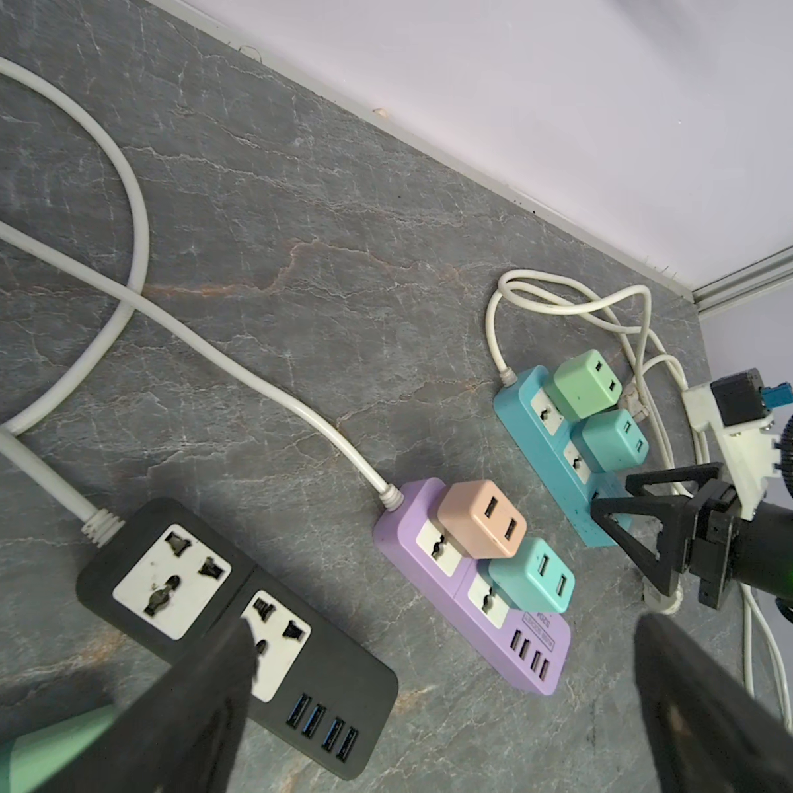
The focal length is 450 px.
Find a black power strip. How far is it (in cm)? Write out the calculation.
Location: (170, 579)
Opposite edges: (110, 540), (383, 725)
Size in the image = √((383 − 110)² + (725 − 540)²) = 330 px
True size ≈ 15.8 cm
Depth = focal length × true size / size in the image = 450 × 15.8 / 330 = 21.5 cm
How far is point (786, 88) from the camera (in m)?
0.422
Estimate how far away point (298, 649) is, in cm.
21.9
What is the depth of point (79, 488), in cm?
21.1
